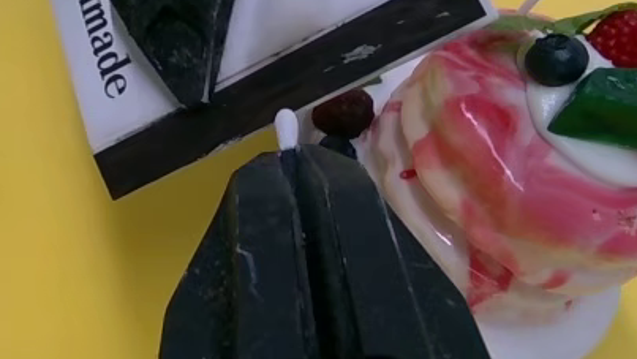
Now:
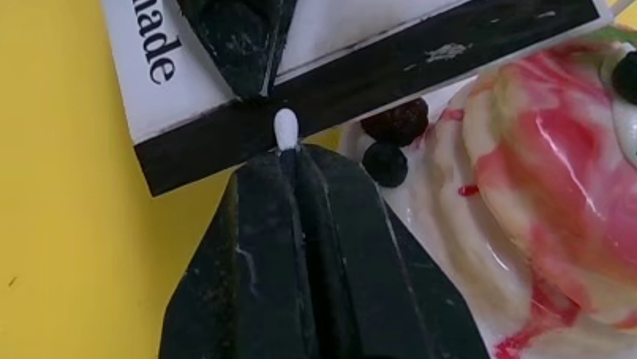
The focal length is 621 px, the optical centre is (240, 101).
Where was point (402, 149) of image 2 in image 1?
[351, 141]
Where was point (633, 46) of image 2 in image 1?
[542, 33]
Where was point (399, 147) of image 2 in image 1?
[348, 140]
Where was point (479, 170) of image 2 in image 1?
[415, 153]
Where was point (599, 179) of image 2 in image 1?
[516, 154]
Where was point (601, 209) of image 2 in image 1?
[519, 180]
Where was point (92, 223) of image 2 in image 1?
[65, 225]
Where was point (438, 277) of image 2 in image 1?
on the gripper
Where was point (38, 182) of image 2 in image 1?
[13, 190]
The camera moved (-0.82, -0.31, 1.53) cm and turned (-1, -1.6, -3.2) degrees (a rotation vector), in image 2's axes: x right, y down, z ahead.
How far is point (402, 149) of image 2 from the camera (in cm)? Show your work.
Same point in image 1: (351, 141)
Lens distortion: small
Corrected for the turn = (351, 141) rotated by (1, 1.6, 3.2) degrees = (367, 137)
Parallax in x = 367 − 402 = -35 px
Pixels from centre = 367 − 240 = 127 px
Depth = (focal length × move right − pixels from centre × move ahead) ÷ parallax = (621 × (-0.82) − 127 × 1.53) ÷ (-35) = (-509.22 − 194.31) ÷ (-35) = -703.53 ÷ (-35) = 20.1 cm
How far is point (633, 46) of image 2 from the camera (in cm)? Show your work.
Same point in image 1: (542, 33)
Lens distortion: small
Corrected for the turn = (542, 33) rotated by (1, 1.6, 3.2) degrees = (568, 39)
Parallax in x = 568 − 633 = -65 px
Pixels from centre = 568 − 240 = 328 px
Depth = (focal length × move right − pixels from centre × move ahead) ÷ parallax = (621 × (-0.82) − 328 × 1.53) ÷ (-65) = (-509.22 − 501.84) ÷ (-65) = -1011.06 ÷ (-65) = 15.6 cm
